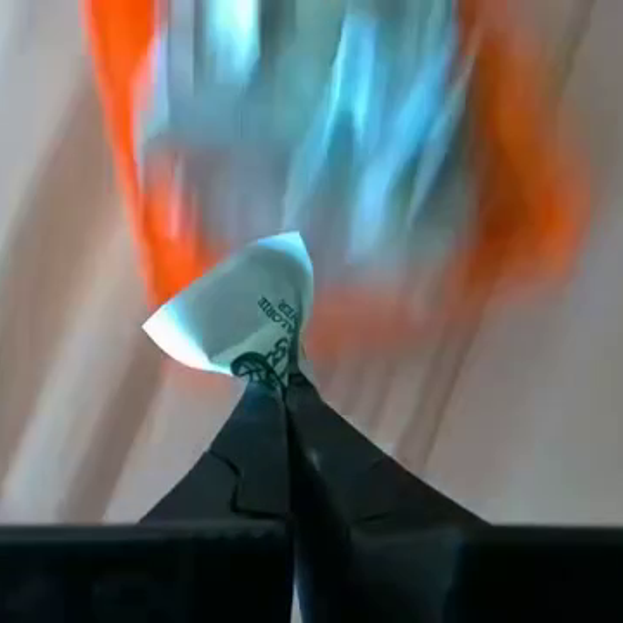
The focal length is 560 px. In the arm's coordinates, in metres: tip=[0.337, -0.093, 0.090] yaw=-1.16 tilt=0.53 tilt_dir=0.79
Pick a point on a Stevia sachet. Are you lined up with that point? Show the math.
Stevia sachet: at (248, 312)
Spot straight below the gripper: (318, 405)
Offset right in the picture ≈ -0.007 m
Offset up in the picture ≈ 0.021 m
Picture right, in the arm's axes = (cos(yaw), sin(yaw)) = (cos(-1.16), sin(-1.16)) = (0.399, -0.917)
Picture up, in the arm's axes = (-sin(yaw), cos(yaw)) = (0.917, 0.399)
Move = offset right × picture right + offset up × picture up = -0.007 × (0.399, -0.917) + 0.021 × (0.917, 0.399) = (0.016, 0.015) m
Target = tip + move = (0.337, -0.093) + (0.016, 0.015) = (0.353, -0.078) m
Length of the move = √(0.016² + 0.015²) = 0.022 m
Lined up (within 0.02 m)? 0.022 ≥ 0.02, so no
